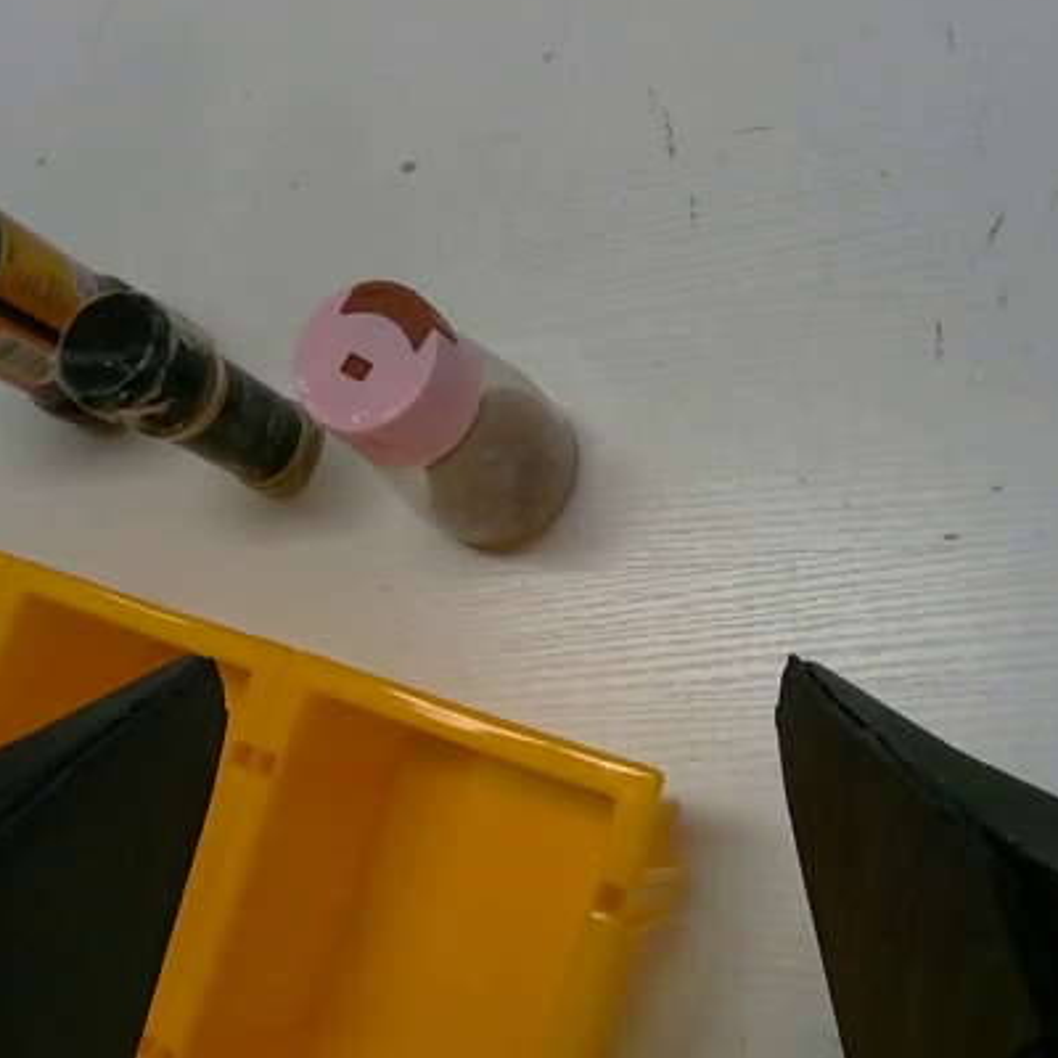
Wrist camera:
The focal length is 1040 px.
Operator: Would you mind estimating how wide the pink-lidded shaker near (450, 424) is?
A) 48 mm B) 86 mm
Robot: A) 48 mm
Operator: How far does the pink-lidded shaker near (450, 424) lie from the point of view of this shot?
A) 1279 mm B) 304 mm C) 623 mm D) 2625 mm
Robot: B) 304 mm
